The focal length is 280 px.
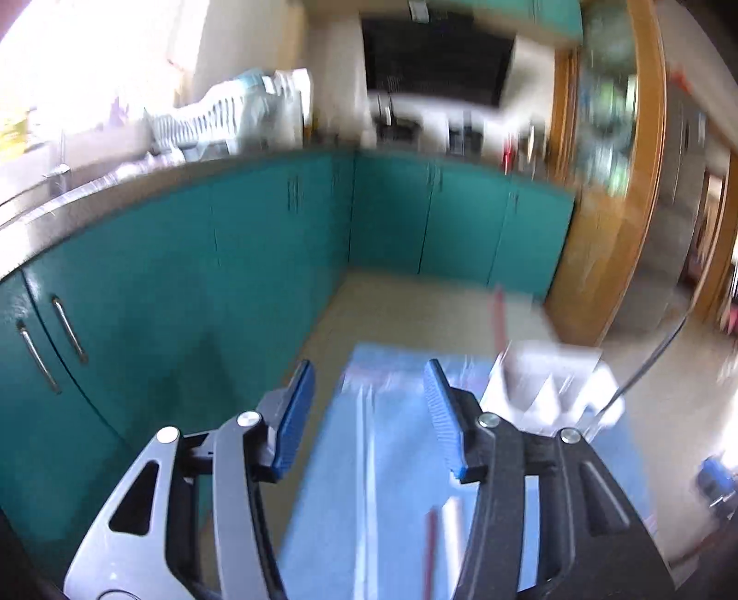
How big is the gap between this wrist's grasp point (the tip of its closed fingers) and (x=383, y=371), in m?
0.322

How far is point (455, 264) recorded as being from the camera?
5.240ft

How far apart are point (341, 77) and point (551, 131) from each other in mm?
1546

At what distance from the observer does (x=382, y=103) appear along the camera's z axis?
1630 millimetres

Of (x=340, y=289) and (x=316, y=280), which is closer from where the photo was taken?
(x=316, y=280)

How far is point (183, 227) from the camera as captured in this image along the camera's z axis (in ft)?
1.290

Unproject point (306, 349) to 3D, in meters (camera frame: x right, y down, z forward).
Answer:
(-0.265, 0.235, 1.162)

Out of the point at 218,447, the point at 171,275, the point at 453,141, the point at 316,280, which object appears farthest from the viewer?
the point at 453,141

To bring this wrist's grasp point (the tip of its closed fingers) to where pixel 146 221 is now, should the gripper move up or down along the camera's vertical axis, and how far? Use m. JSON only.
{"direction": "up", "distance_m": 0.140}

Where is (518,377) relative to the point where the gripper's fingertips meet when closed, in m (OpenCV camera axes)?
(0.153, 0.052, 0.124)

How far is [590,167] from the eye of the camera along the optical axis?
1123mm

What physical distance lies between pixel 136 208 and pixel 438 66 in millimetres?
1788

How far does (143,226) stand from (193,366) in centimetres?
29.3

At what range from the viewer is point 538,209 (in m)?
1.330

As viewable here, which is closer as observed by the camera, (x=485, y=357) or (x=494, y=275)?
(x=485, y=357)

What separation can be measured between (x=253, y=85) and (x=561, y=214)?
159.5 cm

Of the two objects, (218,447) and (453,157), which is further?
(453,157)

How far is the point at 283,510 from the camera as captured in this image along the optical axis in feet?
1.914

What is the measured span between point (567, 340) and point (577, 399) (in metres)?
1.322

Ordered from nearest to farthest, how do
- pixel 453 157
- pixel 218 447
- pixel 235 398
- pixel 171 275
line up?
pixel 218 447
pixel 171 275
pixel 235 398
pixel 453 157

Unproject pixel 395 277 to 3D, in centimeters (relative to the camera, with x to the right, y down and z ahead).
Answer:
(15.7, -9.7, 170.8)

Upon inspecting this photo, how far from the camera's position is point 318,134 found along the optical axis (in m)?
1.484

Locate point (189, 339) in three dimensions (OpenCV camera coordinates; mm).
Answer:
(-340, 86, 454)

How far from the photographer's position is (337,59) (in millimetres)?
1510

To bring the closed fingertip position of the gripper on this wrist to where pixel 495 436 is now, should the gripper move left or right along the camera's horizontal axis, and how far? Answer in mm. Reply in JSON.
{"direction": "right", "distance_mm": 35}

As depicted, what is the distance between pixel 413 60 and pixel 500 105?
0.684 metres

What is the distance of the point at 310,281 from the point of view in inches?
43.30
